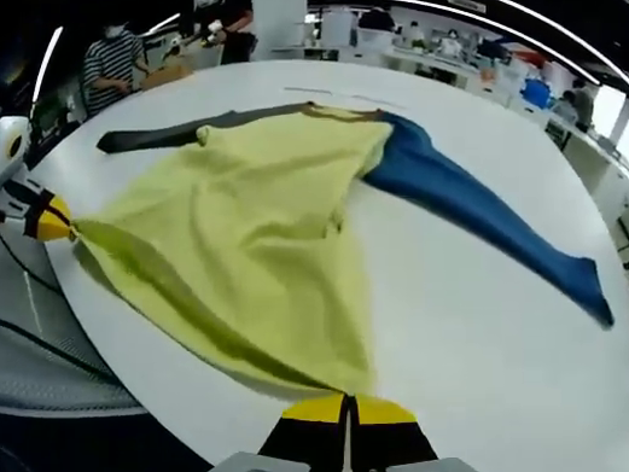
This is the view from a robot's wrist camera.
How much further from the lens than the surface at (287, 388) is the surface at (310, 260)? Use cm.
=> 4.8
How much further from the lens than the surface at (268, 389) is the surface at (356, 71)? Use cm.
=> 65.2
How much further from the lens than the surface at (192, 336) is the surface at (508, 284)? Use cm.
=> 2.2
